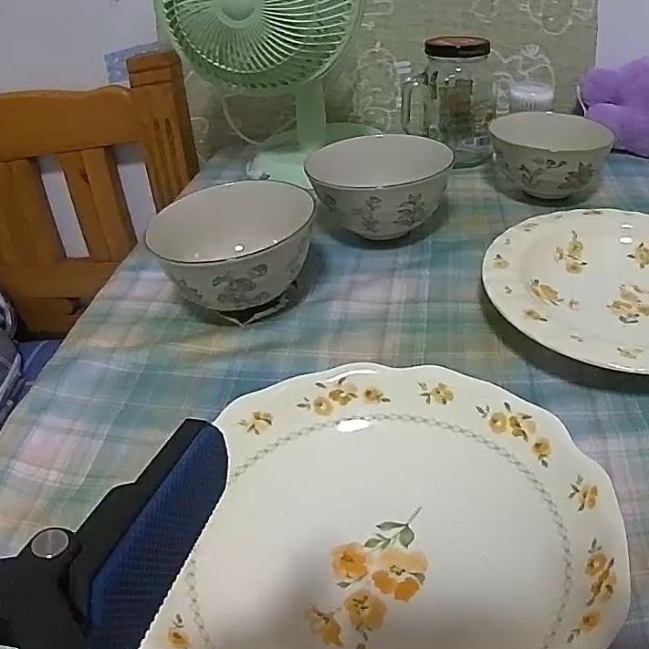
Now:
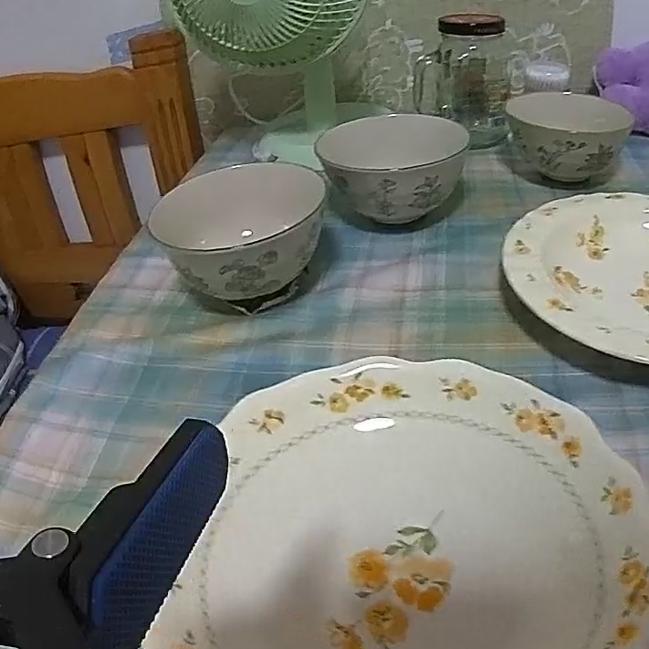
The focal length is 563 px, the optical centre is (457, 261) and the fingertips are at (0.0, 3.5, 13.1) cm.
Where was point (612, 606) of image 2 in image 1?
[578, 596]
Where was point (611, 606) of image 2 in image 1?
[576, 596]
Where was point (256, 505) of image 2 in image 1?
[244, 502]
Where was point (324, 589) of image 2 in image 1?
[307, 580]
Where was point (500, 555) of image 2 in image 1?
[472, 548]
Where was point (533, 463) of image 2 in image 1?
[505, 462]
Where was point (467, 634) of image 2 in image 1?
[440, 622]
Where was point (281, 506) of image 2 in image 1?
[267, 503]
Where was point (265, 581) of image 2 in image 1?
[251, 574]
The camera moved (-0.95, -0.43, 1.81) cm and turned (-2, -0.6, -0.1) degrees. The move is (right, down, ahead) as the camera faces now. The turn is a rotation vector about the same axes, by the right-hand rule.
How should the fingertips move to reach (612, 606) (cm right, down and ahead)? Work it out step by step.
Same point in image 1: (578, 596)
Lens distortion: too large to triangulate
Depth by eye ~ 18.4 cm
Right of the camera ~ 6.1 cm
Down from the camera ~ 13.5 cm
From the fingertips = (right, down, depth) - fingertips = (6.1, 13.5, 18.4) - (0.0, 3.5, 13.1) = (6.1, 10.0, 5.3) cm
Between the fingers? no
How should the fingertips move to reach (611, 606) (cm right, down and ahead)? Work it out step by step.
Same point in image 1: (576, 596)
Lens distortion: too large to triangulate
Depth by eye ~ 18.5 cm
Right of the camera ~ 6.0 cm
Down from the camera ~ 13.5 cm
From the fingertips = (right, down, depth) - fingertips = (6.0, 13.5, 18.5) - (0.0, 3.5, 13.1) = (6.0, 10.0, 5.4) cm
Between the fingers? no
